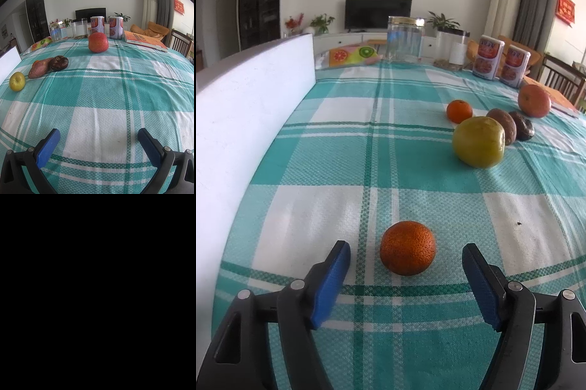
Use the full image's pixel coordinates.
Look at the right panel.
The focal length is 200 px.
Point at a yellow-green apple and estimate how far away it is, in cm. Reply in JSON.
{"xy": [479, 141], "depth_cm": 15.6}
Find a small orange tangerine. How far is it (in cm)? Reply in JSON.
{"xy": [408, 253], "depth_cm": 10.2}
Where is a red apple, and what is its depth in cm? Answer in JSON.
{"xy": [534, 101], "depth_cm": 27.6}
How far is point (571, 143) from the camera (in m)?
0.275
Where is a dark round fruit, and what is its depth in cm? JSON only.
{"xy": [522, 125], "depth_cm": 22.5}
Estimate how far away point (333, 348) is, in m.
0.080
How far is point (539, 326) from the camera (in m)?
0.091
